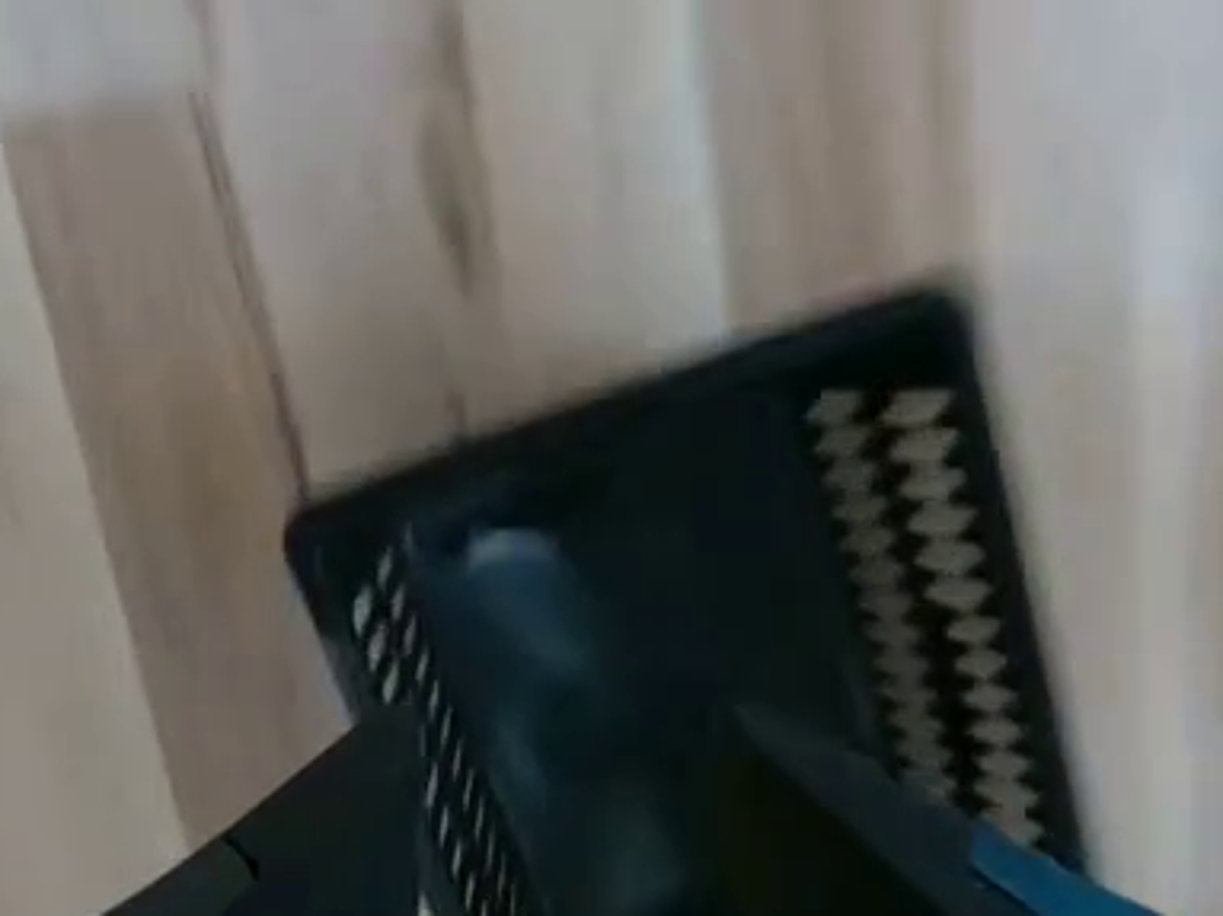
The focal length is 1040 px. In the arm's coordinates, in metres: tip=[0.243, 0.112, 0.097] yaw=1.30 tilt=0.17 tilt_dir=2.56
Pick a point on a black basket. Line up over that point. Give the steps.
Black basket: pixel (720, 598)
Going straight down, the gripper lands at: (506, 554)
Offset right in the image ≈ 0.047 m
Offset up in the image ≈ -0.011 m
Image right, in the arm's axes = (cos(yaw), sin(yaw)) = (cos(1.30), sin(1.30)) = (0.267, 0.964)
Image up, in the arm's axes = (-sin(yaw), cos(yaw)) = (-0.964, 0.267)
Move = offset right * image right + offset up * image up = 0.047 * (0.267, 0.964) + (-0.011) * (-0.964, 0.267) = (0.023, 0.042) m
New position = tip + move = (0.243, 0.112) + (0.023, 0.042) = (0.266, 0.154) m
Length of the move = sqrt(0.023^2 + 0.042^2) = 0.048 m
Lined up before the move (within 0.02 m)? 0.048 >= 0.02, so no
